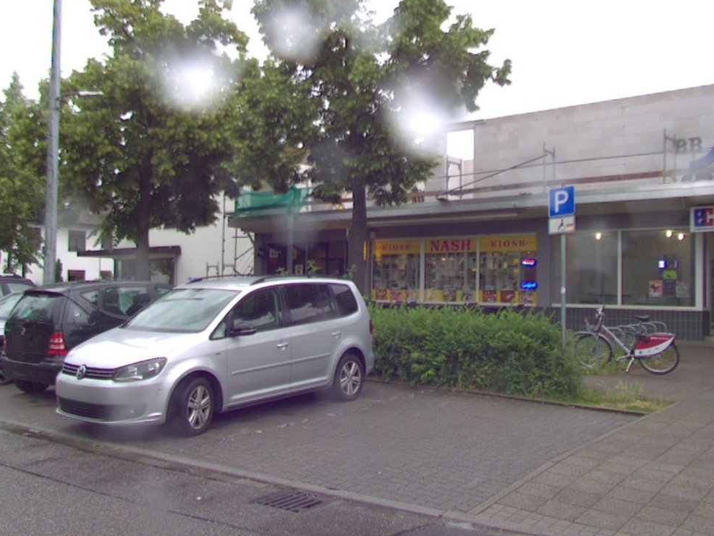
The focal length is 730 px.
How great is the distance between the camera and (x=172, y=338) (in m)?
7.56

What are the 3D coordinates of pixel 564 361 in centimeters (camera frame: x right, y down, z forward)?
(284, 125, 1014)

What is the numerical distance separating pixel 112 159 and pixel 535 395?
48.3ft

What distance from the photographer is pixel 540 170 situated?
69.3 feet

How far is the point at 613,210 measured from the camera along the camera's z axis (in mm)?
19555

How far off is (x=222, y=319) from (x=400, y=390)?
389 cm

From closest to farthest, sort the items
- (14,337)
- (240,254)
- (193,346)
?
1. (193,346)
2. (14,337)
3. (240,254)

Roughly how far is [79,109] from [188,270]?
54.4 ft

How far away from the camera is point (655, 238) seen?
23.0 meters

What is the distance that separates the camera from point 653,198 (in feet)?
59.7

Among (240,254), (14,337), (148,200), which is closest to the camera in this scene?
(14,337)

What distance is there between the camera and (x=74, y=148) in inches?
786

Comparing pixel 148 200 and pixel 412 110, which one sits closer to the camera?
pixel 412 110

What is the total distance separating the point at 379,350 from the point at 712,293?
11.9 metres

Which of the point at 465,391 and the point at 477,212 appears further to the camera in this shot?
the point at 477,212

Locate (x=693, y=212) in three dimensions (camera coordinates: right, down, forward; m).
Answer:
(8.16, -1.31, 18.10)

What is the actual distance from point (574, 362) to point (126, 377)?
19.9 feet

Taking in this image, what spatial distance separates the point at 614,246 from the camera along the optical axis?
23587 millimetres

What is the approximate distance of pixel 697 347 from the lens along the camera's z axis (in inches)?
680

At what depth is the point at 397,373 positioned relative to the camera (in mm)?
11322

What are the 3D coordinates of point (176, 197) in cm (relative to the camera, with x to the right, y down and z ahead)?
(-619, -237, 2470)

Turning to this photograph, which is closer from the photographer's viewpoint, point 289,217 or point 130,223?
point 130,223

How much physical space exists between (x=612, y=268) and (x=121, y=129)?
15659 mm
